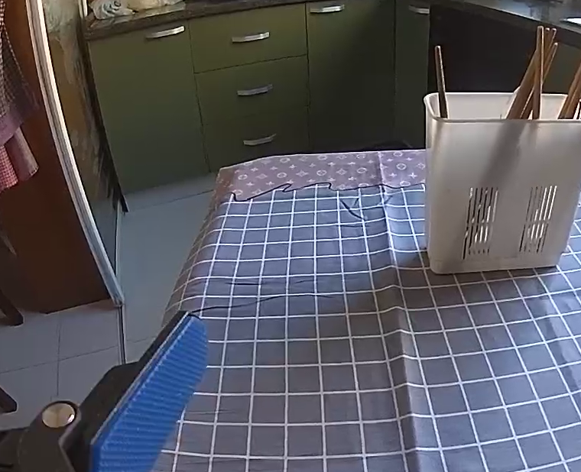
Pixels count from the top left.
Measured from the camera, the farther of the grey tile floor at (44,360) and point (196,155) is point (196,155).
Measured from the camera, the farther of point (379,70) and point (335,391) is point (379,70).
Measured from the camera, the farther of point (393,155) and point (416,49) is point (416,49).
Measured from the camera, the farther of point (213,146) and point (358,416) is point (213,146).
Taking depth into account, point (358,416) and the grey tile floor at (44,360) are 135 cm apart.
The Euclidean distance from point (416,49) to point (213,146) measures 93 cm.
